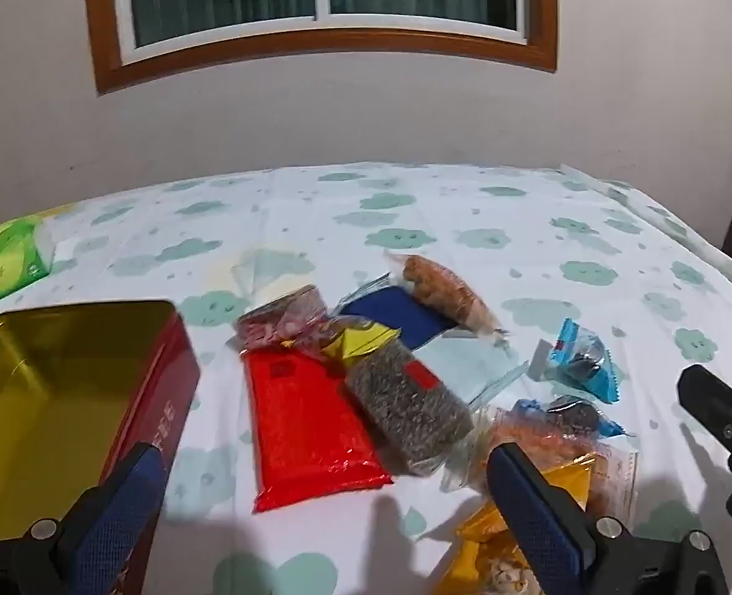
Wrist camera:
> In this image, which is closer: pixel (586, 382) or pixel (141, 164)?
Of pixel (586, 382) and pixel (141, 164), the lower depth value goes to pixel (586, 382).
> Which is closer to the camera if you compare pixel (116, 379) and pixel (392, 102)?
Between pixel (116, 379) and pixel (392, 102), the one that comes first in depth is pixel (116, 379).
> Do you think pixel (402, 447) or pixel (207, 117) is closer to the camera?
In the comparison between pixel (402, 447) and pixel (207, 117), the closer to the camera is pixel (402, 447).
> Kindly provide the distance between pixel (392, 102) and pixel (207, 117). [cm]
Going straight from pixel (392, 102) to pixel (207, 117) covers 59.2 cm.
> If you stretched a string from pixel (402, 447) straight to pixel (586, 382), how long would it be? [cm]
Measured point to point, pixel (402, 447) and pixel (586, 382) are 13.4 cm apart.
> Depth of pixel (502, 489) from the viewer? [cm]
Seen from the camera, pixel (502, 489) lies at a depth of 8.8 cm.
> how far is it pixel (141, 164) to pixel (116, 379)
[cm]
The segment joining pixel (141, 164) and pixel (116, 379) has a length of 119.7 cm.
